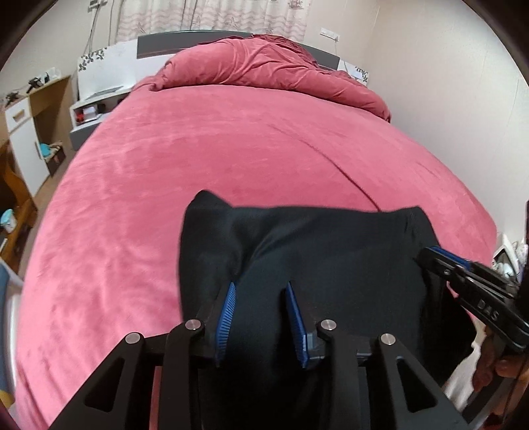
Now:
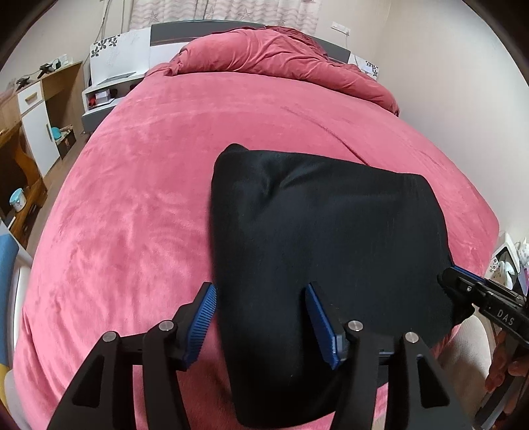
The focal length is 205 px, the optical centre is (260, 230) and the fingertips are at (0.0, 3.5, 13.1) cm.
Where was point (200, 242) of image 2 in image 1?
[173, 306]
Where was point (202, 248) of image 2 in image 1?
[176, 313]
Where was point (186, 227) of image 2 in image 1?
[159, 288]
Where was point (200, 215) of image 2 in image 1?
[172, 274]
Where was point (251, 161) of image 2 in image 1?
[222, 224]
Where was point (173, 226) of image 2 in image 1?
[145, 286]
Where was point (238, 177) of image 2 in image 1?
[207, 246]
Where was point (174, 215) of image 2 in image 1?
[146, 274]
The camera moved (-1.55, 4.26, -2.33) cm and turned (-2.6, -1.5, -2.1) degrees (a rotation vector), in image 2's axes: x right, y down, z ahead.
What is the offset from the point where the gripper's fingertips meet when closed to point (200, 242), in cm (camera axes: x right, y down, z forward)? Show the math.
In image 1: (173, 306)
Lens distortion: too large to triangulate
Depth by eye ≈ 16.6 cm
Right of the camera ≈ -5.1 cm
Down from the camera ≈ 1.0 cm
Offset = (right, down, depth) - fingertips = (-5.1, 1.0, 16.6) - (0.0, 3.5, 13.1) = (-5.1, -2.5, 3.5) cm
Is that point where the fingertips would close? no
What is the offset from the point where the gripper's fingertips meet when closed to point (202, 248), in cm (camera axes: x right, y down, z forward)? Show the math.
In image 1: (176, 313)
Lens distortion: too large to triangulate
Depth by eye ≈ 16.3 cm
Right of the camera ≈ -4.8 cm
Down from the camera ≈ 1.4 cm
Offset = (right, down, depth) - fingertips = (-4.8, 1.4, 16.3) - (0.0, 3.5, 13.1) = (-4.8, -2.1, 3.2) cm
Is that point where the fingertips would close? no
